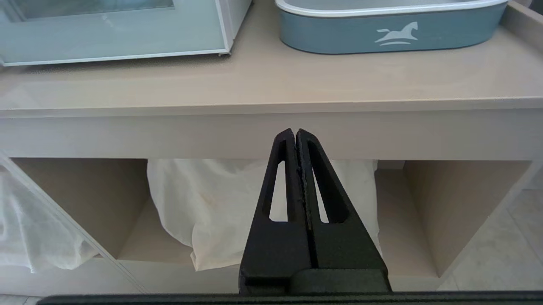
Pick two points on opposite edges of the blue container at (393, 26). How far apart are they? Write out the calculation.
Real size: about 30.4 cm
Endpoints: (281, 26), (496, 26)
Apparent size = 496 - 281 = 215 px
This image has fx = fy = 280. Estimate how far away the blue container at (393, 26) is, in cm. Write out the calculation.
Distance = focal length * real size / apparent size = 280 * 30.4 / 215 = 39.6 cm
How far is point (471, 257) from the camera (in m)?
1.020
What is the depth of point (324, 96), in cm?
32.7
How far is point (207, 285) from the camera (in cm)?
79.0
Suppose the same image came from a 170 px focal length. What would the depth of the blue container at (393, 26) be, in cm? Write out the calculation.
Distance = focal length * real size / apparent size = 170 * 30.4 / 215 = 24.0 cm
